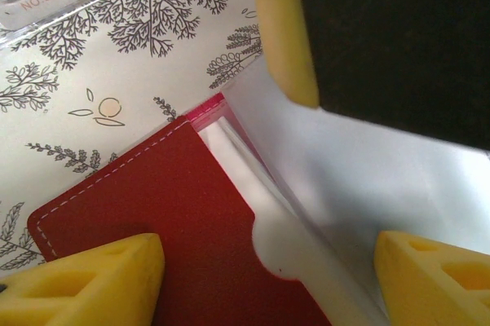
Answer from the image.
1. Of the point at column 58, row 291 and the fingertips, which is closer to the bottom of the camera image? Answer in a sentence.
The point at column 58, row 291 is nearer the bottom of the camera image than the fingertips.
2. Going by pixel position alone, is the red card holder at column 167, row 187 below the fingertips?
No.
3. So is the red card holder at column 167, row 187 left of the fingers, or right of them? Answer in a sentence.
To grasp the red card holder, the jaws have to slide left.
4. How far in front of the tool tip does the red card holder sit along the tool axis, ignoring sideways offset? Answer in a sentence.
The forward distance from the fingertips along the tool axis to the red card holder is 0.5 inches.
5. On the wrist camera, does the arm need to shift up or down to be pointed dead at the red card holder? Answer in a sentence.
To point right at the red card holder, the image-frame shift for the gripper is up.
